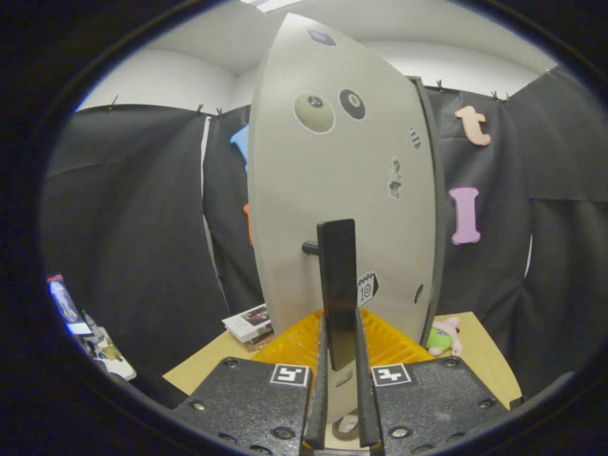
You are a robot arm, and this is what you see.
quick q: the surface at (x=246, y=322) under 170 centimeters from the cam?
Yes.
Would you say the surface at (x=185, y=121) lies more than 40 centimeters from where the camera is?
Yes.
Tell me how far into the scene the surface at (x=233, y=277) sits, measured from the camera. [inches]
Around 43.3 inches.
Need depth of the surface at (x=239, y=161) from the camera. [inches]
Around 41.8 inches.
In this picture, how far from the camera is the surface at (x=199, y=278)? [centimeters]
Around 100.0 centimeters.
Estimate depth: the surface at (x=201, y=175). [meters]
Around 1.118 meters.
